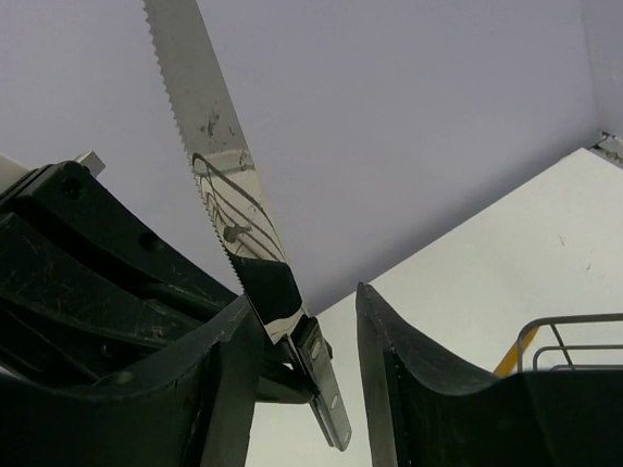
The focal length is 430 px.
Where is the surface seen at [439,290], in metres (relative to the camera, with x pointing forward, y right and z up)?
(0.603, 0.182, -0.081)

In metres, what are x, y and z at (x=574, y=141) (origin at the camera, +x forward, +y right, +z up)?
(0.648, 0.408, 0.143)

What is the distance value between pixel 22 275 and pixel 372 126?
1.607 ft

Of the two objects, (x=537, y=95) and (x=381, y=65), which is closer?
(x=381, y=65)

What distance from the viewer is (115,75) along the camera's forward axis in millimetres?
473

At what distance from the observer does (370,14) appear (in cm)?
48.9

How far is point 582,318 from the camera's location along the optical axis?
0.341m

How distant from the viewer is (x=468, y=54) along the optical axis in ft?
1.763

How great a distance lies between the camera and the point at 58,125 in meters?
0.491

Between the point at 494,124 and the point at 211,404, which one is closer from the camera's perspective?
the point at 211,404

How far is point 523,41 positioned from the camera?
0.540 meters

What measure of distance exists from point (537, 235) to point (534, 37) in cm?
25.9

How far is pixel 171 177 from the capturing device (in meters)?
0.558

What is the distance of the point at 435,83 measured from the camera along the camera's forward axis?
551 mm

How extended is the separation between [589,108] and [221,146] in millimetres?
705

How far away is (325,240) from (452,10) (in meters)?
0.353

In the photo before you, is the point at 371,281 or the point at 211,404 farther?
the point at 371,281

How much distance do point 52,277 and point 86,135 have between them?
0.419 metres

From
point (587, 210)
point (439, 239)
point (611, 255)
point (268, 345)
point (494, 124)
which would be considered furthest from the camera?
point (439, 239)

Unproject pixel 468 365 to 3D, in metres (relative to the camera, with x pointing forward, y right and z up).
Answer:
(0.078, 0.029, -0.024)

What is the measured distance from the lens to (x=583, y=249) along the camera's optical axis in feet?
1.720

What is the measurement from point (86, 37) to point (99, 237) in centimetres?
38.8

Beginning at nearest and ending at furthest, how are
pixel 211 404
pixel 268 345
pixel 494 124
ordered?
pixel 211 404 < pixel 268 345 < pixel 494 124
